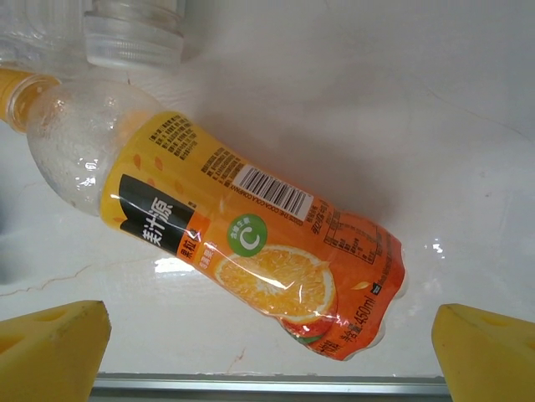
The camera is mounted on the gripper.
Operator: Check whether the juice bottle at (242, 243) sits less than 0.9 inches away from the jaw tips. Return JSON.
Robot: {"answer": false}
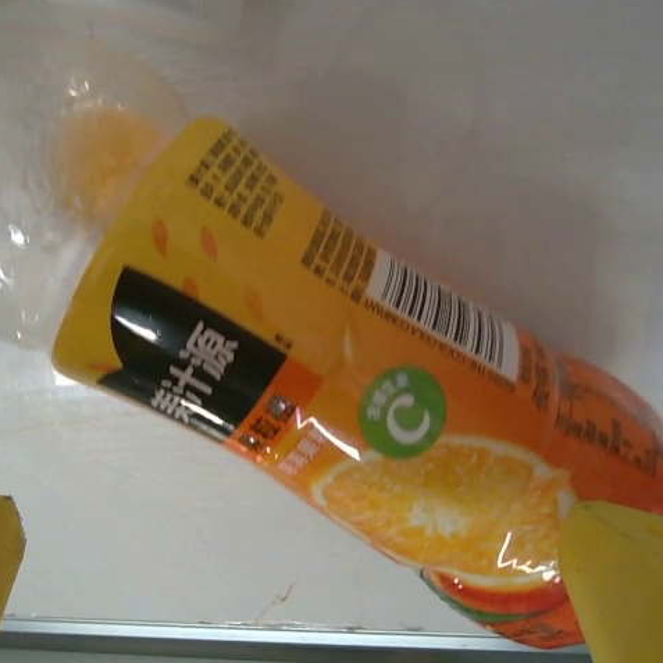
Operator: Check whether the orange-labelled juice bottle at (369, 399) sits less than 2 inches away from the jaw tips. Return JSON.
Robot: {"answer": true}
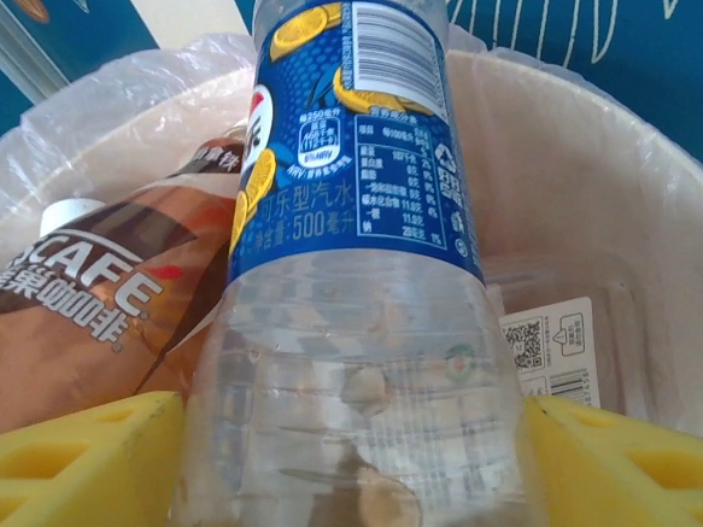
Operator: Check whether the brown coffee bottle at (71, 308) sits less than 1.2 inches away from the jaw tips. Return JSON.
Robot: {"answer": false}
